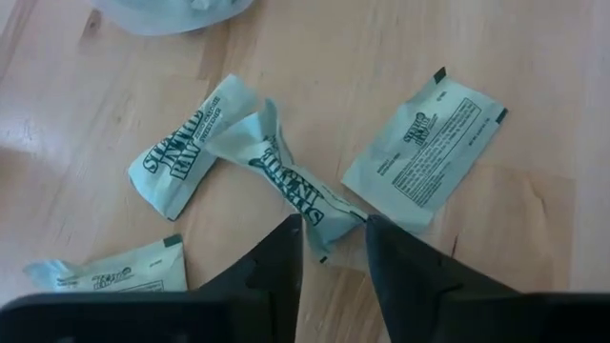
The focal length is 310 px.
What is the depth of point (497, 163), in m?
0.114
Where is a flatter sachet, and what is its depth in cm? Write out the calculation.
Position in the image: (405, 174)
Edge pixels: (378, 209), (468, 89)
Apparent span = sqrt((468 - 378)**2 + (209 - 89)**2) = 150 px
Real span ~ 5.7 cm
Depth = focal length * real span / apparent span = 310 * 5.7 / 150 = 11.8 cm
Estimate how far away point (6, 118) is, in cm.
14.2
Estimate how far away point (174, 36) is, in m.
0.140
